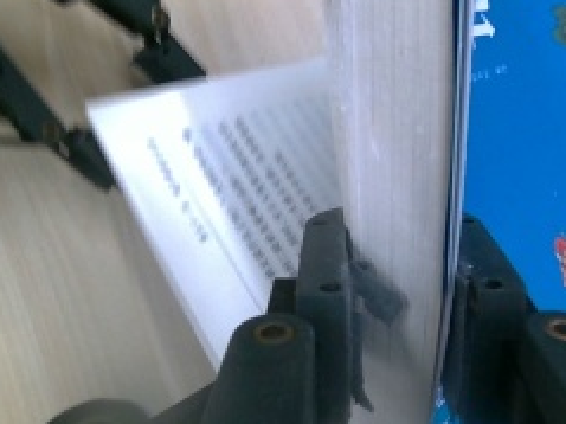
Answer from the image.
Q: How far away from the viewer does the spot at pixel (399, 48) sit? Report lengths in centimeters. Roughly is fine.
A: Depth: 8cm.
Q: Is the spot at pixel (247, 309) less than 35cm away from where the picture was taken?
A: Yes.
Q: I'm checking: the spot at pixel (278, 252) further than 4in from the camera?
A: Yes.
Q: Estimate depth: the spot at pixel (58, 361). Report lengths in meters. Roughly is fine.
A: The depth is 0.22m.
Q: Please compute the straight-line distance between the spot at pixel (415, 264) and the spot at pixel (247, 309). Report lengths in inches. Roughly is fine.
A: I get 4in.
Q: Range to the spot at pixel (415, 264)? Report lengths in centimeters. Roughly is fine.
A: About 9cm from the camera.
